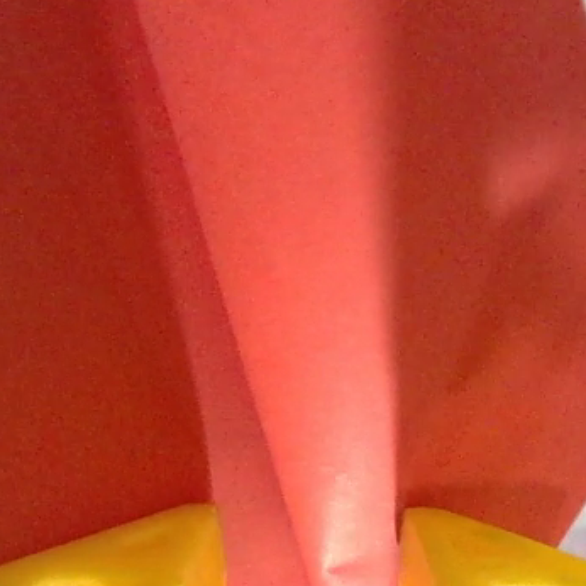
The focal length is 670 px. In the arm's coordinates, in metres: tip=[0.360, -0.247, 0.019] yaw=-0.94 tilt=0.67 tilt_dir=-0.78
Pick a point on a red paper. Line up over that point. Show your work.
Red paper: at (253, 219)
Spot straight below the gripper: (302, 531)
Gap right in the image ≈ -0.005 m
Gap up in the image ≈ 0.047 m
Image right, in the arm's axes = (cos(yaw), sin(yaw)) = (cos(-0.94), sin(-0.94)) = (0.590, -0.808)
Image up, in the arm's axes = (-sin(yaw), cos(yaw)) = (0.808, 0.590)
Move = gap right * image right + gap up * image up = -0.005 * (0.590, -0.808) + 0.047 * (0.808, 0.590) = (0.035, 0.032) m
New position = tip + move = (0.360, -0.247) + (0.035, 0.032) = (0.395, -0.215) m
Distance to move = sqrt(0.035^2 + 0.032^2) = 0.047 m
Lined up to begin with (within 0.02 m)? 0.047 >= 0.02, so no
